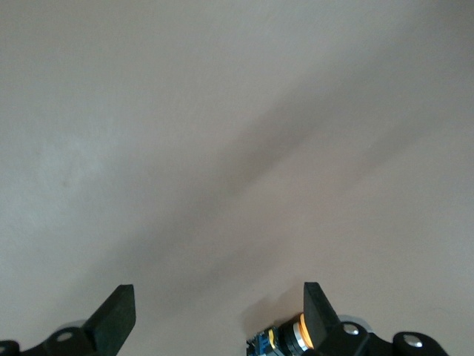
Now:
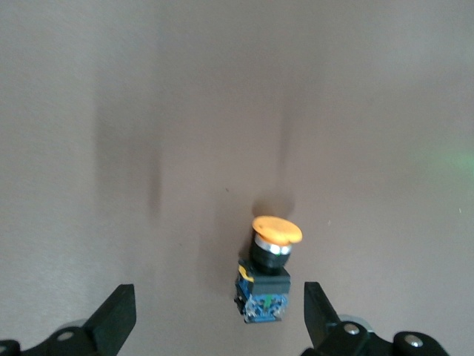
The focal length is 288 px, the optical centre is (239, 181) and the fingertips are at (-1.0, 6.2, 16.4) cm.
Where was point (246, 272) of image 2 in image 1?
[273, 338]
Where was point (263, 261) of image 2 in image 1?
[288, 343]
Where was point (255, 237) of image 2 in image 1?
[295, 324]
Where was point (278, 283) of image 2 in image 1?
out of view
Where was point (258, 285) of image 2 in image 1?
[274, 353]
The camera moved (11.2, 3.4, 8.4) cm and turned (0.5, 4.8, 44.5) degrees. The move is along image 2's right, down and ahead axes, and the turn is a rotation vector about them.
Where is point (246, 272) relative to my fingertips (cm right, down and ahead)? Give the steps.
Match in image 1: (273, 338)
Lens distortion: small
Corrected for the turn = (273, 338) rotated by (-0.5, -4.8, -44.5) degrees = (350, 279)
Disparity in x = 350 − 246 = 104 px
Pixels from centre = 350 − 239 = 111 px
Depth = (focal length × move right − pixels from centre × move ahead) ÷ disparity = (288 × 11.2 − 111 × 8.4) ÷ 104 = (3225.6 − 932.4) ÷ 104 = 2293.2 ÷ 104 = 22.0 cm
Right of the camera = (x − centre x) × depth ÷ focal length = (246 − 239) × 22.0 ÷ 288 = 0.5 cm
Down from the camera = (y − centre y) × depth ÷ focal length = (272 − 181) × 22.0 ÷ 288 = 7.0 cm
From the fingertips = (right, down, depth) − fingertips = (0.5, 7.0, 22.0) − (-1.0, 6.2, 16.4) = (1.5, 0.8, 5.6) cm
Between the fingers? no
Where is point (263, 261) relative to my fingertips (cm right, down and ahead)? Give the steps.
Match in image 1: (288, 343)
Lens distortion: small
Corrected for the turn = (288, 343) rotated by (-0.5, -4.8, -44.5) degrees = (364, 271)
Disparity in x = 364 − 263 = 101 px
Pixels from centre = 364 − 239 = 125 px
Depth = (focal length × move right − pixels from centre × move ahead) ÷ disparity = (288 × 11.2 − 125 × 8.4) ÷ 101 = (3225.6 − 1050) ÷ 101 = 2175.6 ÷ 101 = 21.5 cm
Right of the camera = (x − centre x) × depth ÷ focal length = (263 − 239) × 21.5 ÷ 288 = 1.8 cm
Down from the camera = (y − centre y) × depth ÷ focal length = (261 − 181) × 21.5 ÷ 288 = 6.0 cm
From the fingertips = (right, down, depth) − fingertips = (1.8, 6.0, 21.5) − (-1.0, 6.2, 16.4) = (2.8, -0.2, 5.1) cm
Between the fingers? no
